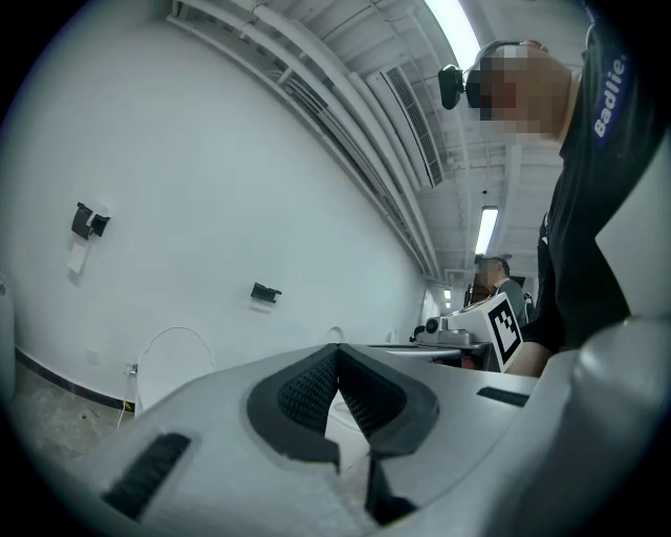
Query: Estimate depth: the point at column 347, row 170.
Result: roughly 1556 mm
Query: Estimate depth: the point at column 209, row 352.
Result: roughly 538 mm
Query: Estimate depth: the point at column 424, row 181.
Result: roughly 1540 mm
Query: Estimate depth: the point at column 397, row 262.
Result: roughly 2621 mm
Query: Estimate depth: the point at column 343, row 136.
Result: roughly 1292 mm
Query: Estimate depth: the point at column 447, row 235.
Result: roughly 2572 mm
